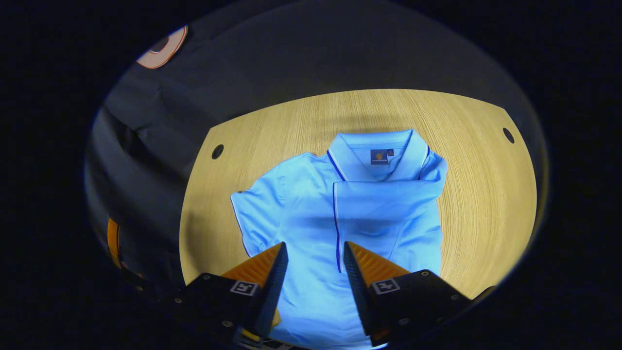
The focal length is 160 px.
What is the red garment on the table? The garment on the table is light blue rather than red, and it looks like a collared shirt.
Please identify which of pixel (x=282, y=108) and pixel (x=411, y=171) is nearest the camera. Comparing how far pixel (x=282, y=108) and pixel (x=411, y=171) are from the camera, the nearer is pixel (x=411, y=171).
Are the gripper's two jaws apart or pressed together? The two jaws are apart, with a gap between them.
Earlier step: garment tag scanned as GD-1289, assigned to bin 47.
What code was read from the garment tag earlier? GD-1289
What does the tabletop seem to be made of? It seems to be made of wood or a wood-grain laminate.
